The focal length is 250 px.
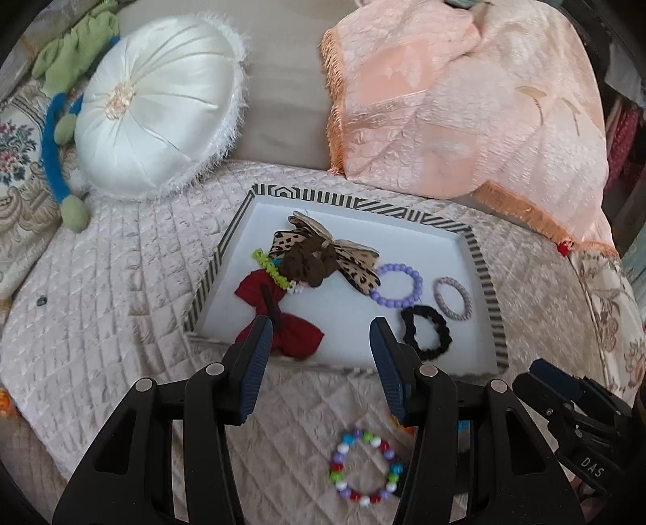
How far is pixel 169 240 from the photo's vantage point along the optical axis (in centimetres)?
30.0

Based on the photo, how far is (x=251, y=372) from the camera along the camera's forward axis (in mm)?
82

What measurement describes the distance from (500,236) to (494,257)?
3.20 inches

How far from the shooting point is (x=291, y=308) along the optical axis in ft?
0.841

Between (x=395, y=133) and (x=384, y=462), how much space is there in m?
0.447

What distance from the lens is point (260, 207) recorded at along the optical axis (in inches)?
13.81

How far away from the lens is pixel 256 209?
13.64 inches

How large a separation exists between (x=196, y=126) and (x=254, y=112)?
0.151m

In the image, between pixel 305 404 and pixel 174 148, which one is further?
pixel 174 148

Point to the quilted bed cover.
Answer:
(101, 291)

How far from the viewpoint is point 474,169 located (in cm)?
36.1

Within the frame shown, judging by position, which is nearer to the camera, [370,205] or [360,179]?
[370,205]

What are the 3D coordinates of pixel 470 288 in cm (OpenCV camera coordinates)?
(20.7, 3.3, 29.7)

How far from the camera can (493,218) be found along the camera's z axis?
1.413 feet

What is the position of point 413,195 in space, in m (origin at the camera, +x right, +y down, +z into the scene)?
(0.178, -0.131, 0.437)

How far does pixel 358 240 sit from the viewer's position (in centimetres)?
32.9

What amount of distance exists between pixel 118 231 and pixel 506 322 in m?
0.604

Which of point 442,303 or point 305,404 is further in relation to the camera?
point 442,303
